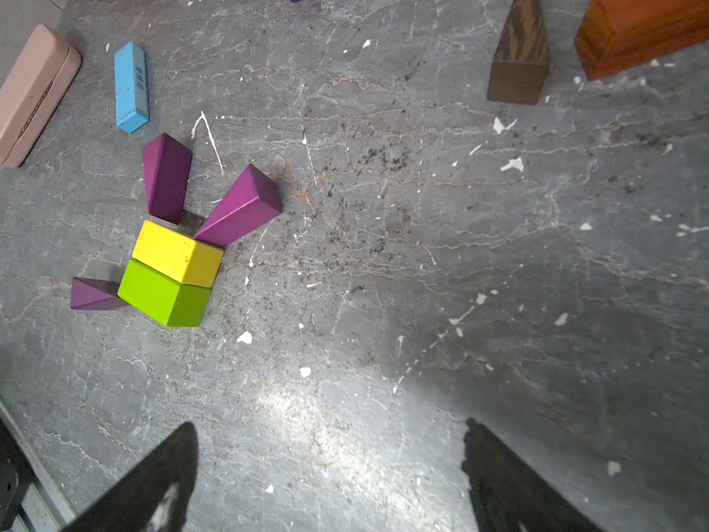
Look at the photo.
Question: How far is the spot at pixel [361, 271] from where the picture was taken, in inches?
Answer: 7.5

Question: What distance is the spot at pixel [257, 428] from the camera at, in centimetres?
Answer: 19.6

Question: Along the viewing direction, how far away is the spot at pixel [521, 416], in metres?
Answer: 0.155

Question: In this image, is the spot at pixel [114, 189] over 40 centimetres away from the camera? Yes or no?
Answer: no

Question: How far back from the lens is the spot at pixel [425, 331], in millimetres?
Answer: 174

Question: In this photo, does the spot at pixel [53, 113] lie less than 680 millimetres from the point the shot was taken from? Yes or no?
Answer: yes

